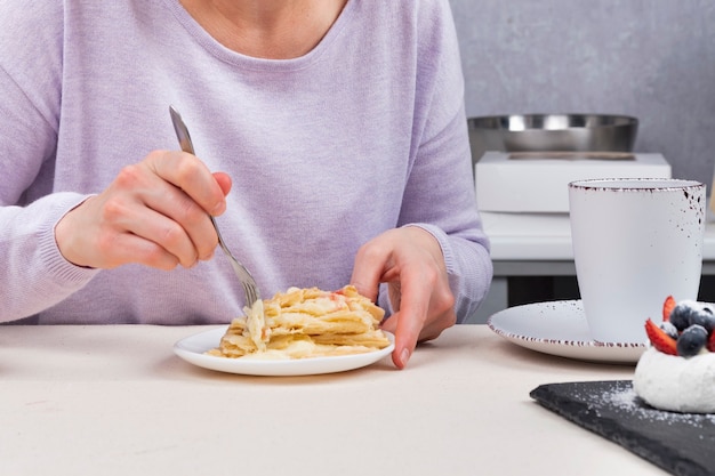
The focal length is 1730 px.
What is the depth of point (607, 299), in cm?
139.4
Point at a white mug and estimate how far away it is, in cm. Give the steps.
Pixel: (635, 250)
Opposite edges: (611, 341), (652, 179)
Span in the image = √((652 − 611)² + (341 − 179)²) = 167 px
Physical span ≈ 13.3 cm
Depth = focal length × physical span / span in the image = 1730 × 13.3 / 167 = 137.8 cm
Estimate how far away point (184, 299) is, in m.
1.705
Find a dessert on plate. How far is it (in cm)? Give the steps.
Pixel: (306, 327)
Opposite edges: (208, 352), (382, 317)
Span in the image = √((382 − 208)² + (352 − 317)²) = 177 px
Physical span ≈ 14.3 cm
Depth = focal length × physical span / span in the image = 1730 × 14.3 / 177 = 139.8 cm
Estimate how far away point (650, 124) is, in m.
2.789
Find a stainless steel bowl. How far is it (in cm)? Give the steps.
Pixel: (552, 132)
Opposite edges: (470, 135), (636, 132)
Span in the image = √((636 − 470)² + (135 − 132)²) = 166 px
Physical span ≈ 23.8 cm
Depth = focal length × physical span / span in the image = 1730 × 23.8 / 166 = 248.0 cm
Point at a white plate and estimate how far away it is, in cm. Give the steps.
Pixel: (270, 368)
Opposite edges: (176, 354), (388, 354)
Span in the image = 388 − 176 = 212 px
Physical span ≈ 16.4 cm
Depth = focal length × physical span / span in the image = 1730 × 16.4 / 212 = 133.8 cm
